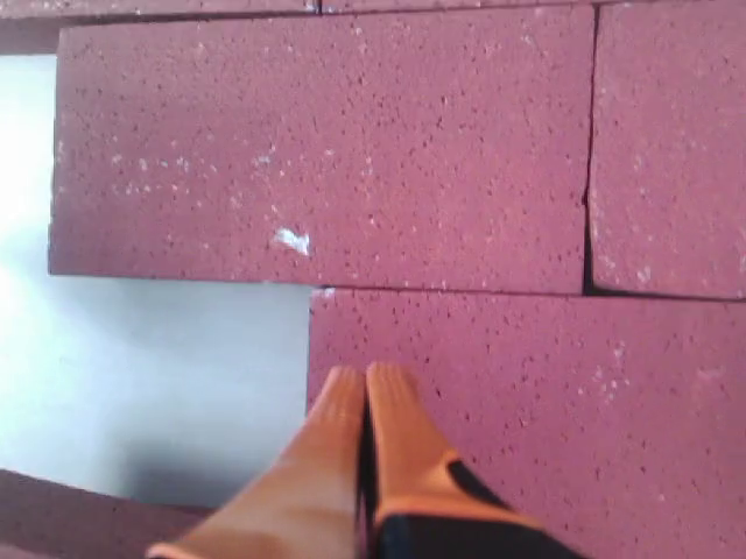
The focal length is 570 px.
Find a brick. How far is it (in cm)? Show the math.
Position in the image: (415, 142)
Opposite edges: (56, 133), (586, 151)
Size in the image = sqrt((586 - 56)**2 + (151 - 133)**2) = 530 px
Real size ~ 23.8 cm
Distance from the camera = focal length * real size / size in the image = 570 * 23.8 / 530 = 25.6 cm
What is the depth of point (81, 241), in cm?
27.1
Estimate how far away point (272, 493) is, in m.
0.071
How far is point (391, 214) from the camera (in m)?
0.244
